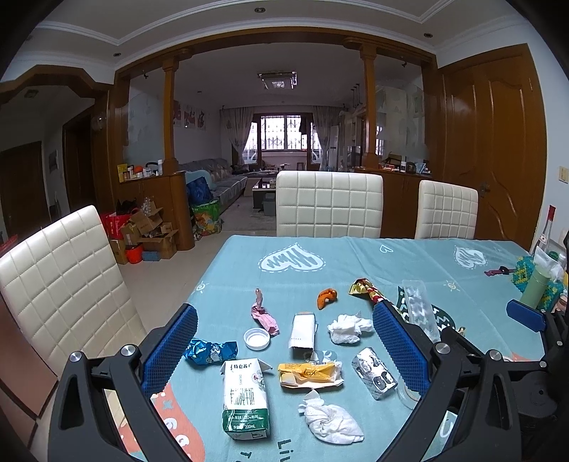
| farther from viewpoint the teal tablecloth @ (355, 256) vs the milk carton @ (245, 401) | the teal tablecloth |
| the spot at pixel (153, 324)/the spot at pixel (377, 203) farther from lens | the spot at pixel (153, 324) |
| camera proximity the spot at pixel (430, 298) vs the spot at pixel (415, 225) | the spot at pixel (430, 298) |
| the spot at pixel (238, 59) depth (from camera) | 235 cm |
